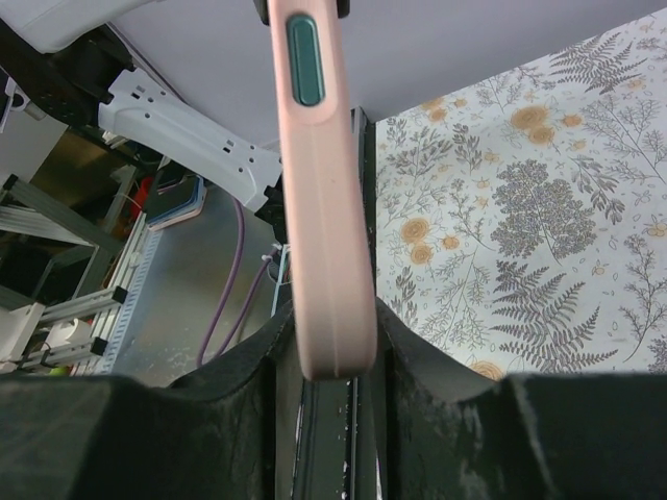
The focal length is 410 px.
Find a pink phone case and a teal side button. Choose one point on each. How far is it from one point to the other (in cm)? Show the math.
Pink phone case: pixel (331, 278), depth ≈ 5.6 cm
Teal side button: pixel (302, 28), depth ≈ 6.6 cm
Offset in the image plane ≈ 4.0 cm
Depth offset = 6.6 - 5.6 = 1.0 cm
Total distance = √(offset in the image plane² + depth offset²) = √(4.0² + 1.0²) = 4.1 cm
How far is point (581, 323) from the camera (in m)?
0.384
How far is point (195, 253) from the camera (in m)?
0.764
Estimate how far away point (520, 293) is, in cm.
42.8
